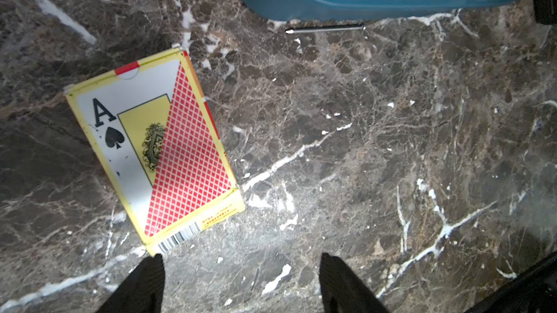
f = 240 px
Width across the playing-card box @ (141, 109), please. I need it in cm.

6.5 cm.

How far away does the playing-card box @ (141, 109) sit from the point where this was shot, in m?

0.134 m.

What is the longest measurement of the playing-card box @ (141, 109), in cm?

10.2 cm.

